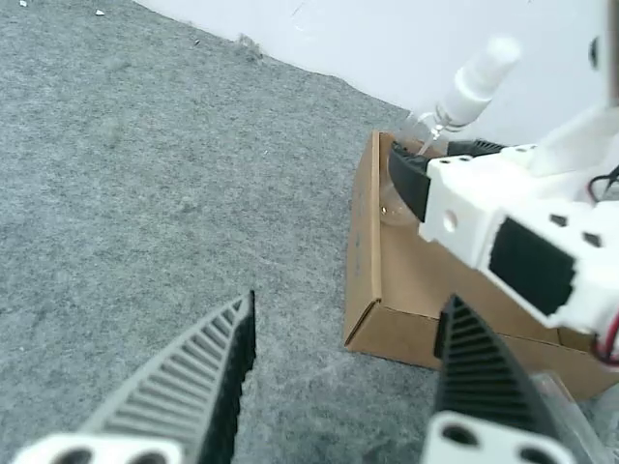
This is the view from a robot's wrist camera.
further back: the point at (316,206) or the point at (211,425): the point at (316,206)
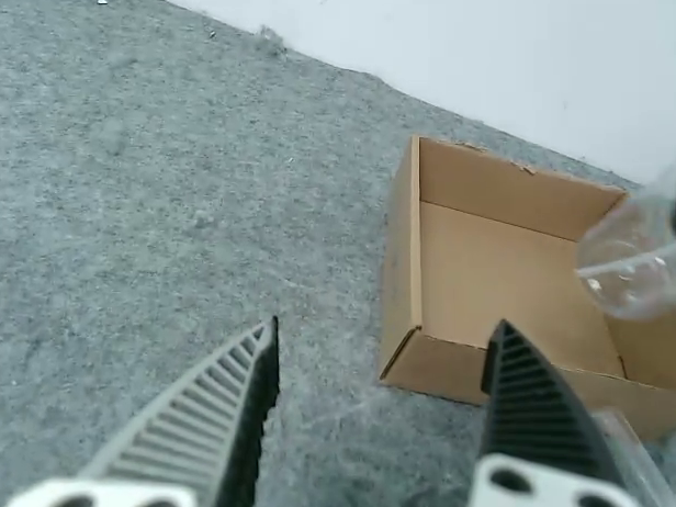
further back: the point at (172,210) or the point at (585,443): the point at (172,210)
